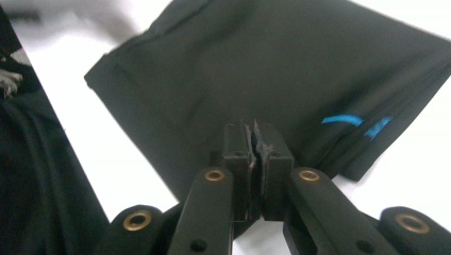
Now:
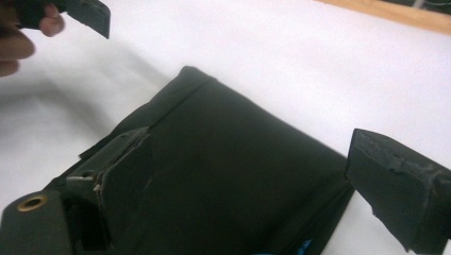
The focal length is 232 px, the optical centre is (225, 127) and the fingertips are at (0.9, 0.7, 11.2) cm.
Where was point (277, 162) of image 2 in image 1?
[348, 41]
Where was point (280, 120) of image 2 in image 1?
[350, 2]
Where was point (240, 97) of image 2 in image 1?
out of view
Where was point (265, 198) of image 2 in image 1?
[335, 75]
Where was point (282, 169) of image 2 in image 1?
[355, 48]
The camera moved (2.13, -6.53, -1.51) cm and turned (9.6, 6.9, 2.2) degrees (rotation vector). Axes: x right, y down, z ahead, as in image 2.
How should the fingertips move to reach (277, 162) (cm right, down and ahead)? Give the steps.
Match in image 1: (348, 41)
Lens distortion: small
Corrected for the turn = (348, 41) rotated by (-9.6, -6.9, -2.2) degrees = (307, 83)
Parallax in y = 83 - 162 = -79 px
Pixels from centre = 83 - 127 = -44 px
Depth = (focal length × move down - pixels from centre × move ahead) / parallax = (232 × (-6.53) - (-44) × (-1.51)) / (-79) = (-1514.96 - 66.44) / (-79) = -1581.4 / (-79) = 20.0 cm
Right of the camera = (x - centre x) × depth / focal length = (277 - 225) × 20.0 / 232 = 4.5 cm
Down from the camera = (y - centre y) × depth / focal length = (162 - 127) × 20.0 / 232 = 3.0 cm
Offset = (right, down, depth) - fingertips = (4.5, 3.0, 20.0) - (0.9, 0.7, 11.2) = (3.6, 2.3, 8.8) cm
Between the fingers? no
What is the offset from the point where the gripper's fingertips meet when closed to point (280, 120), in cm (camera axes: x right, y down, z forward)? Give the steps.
Match in image 1: (350, 2)
Lens distortion: small
Corrected for the turn = (350, 2) rotated by (-9.6, -6.9, -2.2) degrees = (305, 50)
Parallax in y = 50 - 120 = -70 px
Pixels from centre = 50 - 127 = -77 px
Depth = (focal length × move down - pixels from centre × move ahead) / parallax = (232 × (-6.53) - (-77) × (-1.51)) / (-70) = (-1514.96 - 116.27) / (-70) = -1631.23 / (-70) = 23.3 cm
Right of the camera = (x - centre x) × depth / focal length = (280 - 225) × 23.3 / 232 = 5.5 cm
Down from the camera = (y - centre y) × depth / focal length = (120 - 127) × 23.3 / 232 = -0.7 cm
Offset = (right, down, depth) - fingertips = (5.5, -0.7, 23.3) - (0.9, 0.7, 11.2) = (4.6, -1.4, 12.1) cm
Between the fingers? no
